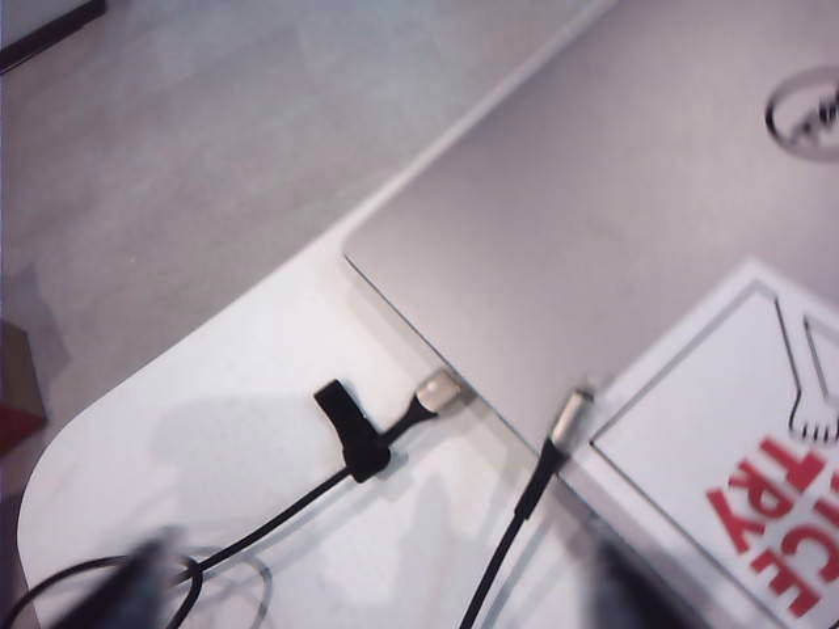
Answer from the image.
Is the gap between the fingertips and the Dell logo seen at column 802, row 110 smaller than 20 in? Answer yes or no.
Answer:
yes
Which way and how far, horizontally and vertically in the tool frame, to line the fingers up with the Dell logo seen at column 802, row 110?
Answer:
right by 5.7 in / up by 1.5 in
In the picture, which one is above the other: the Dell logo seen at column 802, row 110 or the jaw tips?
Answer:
the Dell logo seen at column 802, row 110
